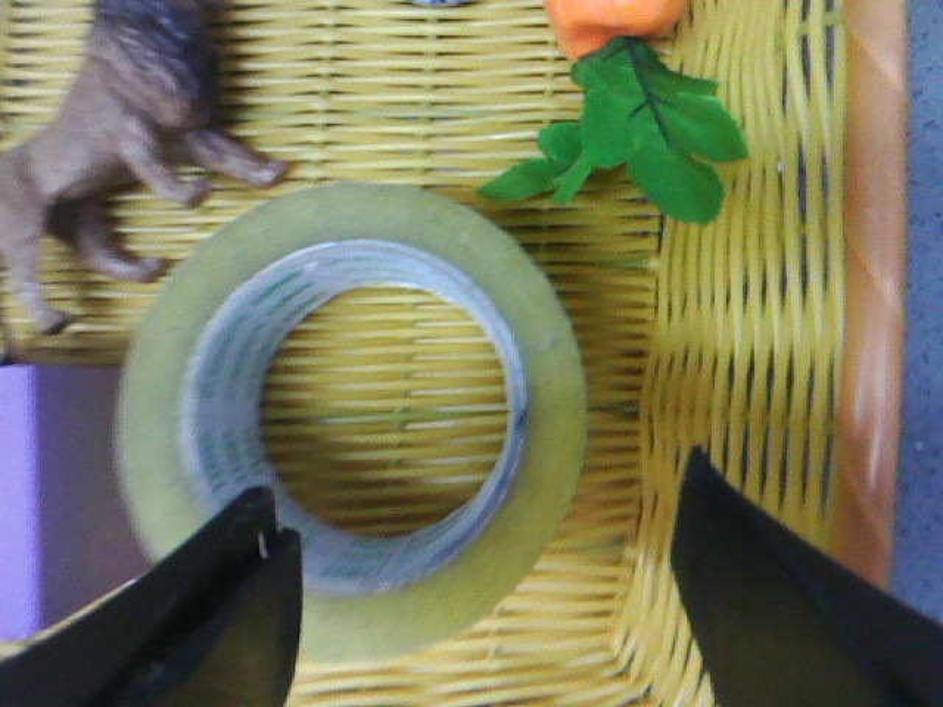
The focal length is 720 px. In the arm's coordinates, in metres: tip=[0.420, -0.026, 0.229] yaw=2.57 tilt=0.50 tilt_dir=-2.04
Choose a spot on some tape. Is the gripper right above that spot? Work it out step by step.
Tape: at (554, 396)
Where the gripper would land: (497, 502)
Gap right in the image ≈ 0.015 m
Gap up in the image ≈ 0.025 m
Image right, in the arm's axes = (cos(yaw), sin(yaw)) = (cos(2.57), sin(2.57)) = (-0.841, 0.541)
Image up, in the arm's axes = (-sin(yaw), cos(yaw)) = (-0.541, -0.841)
Move = gap right × image right + gap up × image up = 0.015 × (-0.841, 0.541) + 0.025 × (-0.541, -0.841) = (-0.026, -0.013) m
Goal = tip + move = (0.420, -0.026) + (-0.026, -0.013) = (0.394, -0.039) m
Length of the move = √((-0.026)² + (-0.013)²) = 0.029 m
Lined up (within 0.02 m)? 0.029 ≥ 0.02, so no
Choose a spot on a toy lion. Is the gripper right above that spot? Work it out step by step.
Toy lion: at (134, 103)
Where the gripper would land: (497, 502)
Gap right in the image ≈ -0.101 m
Gap up in the image ≈ 0.113 m
Image right, in the arm's axes = (cos(yaw), sin(yaw)) = (cos(2.57), sin(2.57)) = (-0.841, 0.541)
Image up, in the arm's axes = (-sin(yaw), cos(yaw)) = (-0.541, -0.841)
Move = gap right × image right + gap up × image up = -0.101 × (-0.841, 0.541) + 0.113 × (-0.541, -0.841) = (0.024, -0.150) m
Goal = tip + move = (0.420, -0.026) + (0.024, -0.150) = (0.444, -0.176) m
Length of the move = √(0.024² + (-0.150)²) = 0.152 m
Lined up (within 0.02 m)? 0.152 ≥ 0.02, so no
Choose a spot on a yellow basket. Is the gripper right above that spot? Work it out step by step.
Yellow basket: at (868, 293)
Where the gripper would land: (497, 502)
Gap right in the image ≈ 0.085 m
Gap up in the image ≈ 0.045 m
Image right, in the arm's axes = (cos(yaw), sin(yaw)) = (cos(2.57), sin(2.57)) = (-0.841, 0.541)
Image up, in the arm's axes = (-sin(yaw), cos(yaw)) = (-0.541, -0.841)
Move = gap right × image right + gap up × image up = 0.085 × (-0.841, 0.541) + 0.045 × (-0.541, -0.841) = (-0.096, 0.008) m
Goal = tip + move = (0.420, -0.026) + (-0.096, 0.008) = (0.324, -0.018) m
Length of the move = √((-0.096)² + 0.008²) = 0.096 m
Lined up (within 0.02 m)? 0.096 ≥ 0.02, so no
